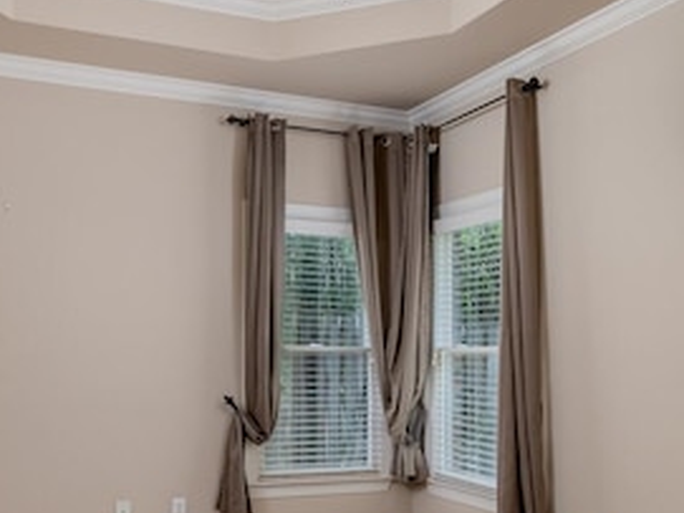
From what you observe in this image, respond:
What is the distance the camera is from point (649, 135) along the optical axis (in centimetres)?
369

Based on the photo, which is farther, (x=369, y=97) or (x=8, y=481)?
(x=369, y=97)

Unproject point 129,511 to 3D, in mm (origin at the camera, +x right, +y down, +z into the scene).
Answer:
(-1199, 1438, 4251)

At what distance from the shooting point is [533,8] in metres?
3.87

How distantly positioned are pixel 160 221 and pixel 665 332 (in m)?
2.68

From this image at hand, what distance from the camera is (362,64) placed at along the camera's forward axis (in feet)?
14.8

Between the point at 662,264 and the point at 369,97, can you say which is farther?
the point at 369,97

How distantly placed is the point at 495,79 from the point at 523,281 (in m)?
1.23

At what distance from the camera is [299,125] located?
5.03 metres

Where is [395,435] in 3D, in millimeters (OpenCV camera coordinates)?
(318, 1120, 4884)

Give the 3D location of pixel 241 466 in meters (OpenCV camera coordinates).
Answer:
(-0.59, 1.22, 4.46)

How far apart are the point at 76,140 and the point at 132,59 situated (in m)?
0.54

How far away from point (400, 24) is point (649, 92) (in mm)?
1236

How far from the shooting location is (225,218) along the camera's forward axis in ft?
15.6

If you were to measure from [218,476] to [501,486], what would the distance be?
1.62 m

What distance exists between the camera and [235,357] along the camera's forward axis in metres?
4.67

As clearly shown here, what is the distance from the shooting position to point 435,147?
5.11 meters

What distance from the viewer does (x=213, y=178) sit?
15.6ft

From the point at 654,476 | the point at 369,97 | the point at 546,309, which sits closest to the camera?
the point at 654,476

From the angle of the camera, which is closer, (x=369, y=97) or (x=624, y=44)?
(x=624, y=44)

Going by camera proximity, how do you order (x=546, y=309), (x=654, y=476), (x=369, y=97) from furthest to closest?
(x=369, y=97), (x=546, y=309), (x=654, y=476)

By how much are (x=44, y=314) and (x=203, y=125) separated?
1.45 m

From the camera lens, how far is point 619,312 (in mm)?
3762
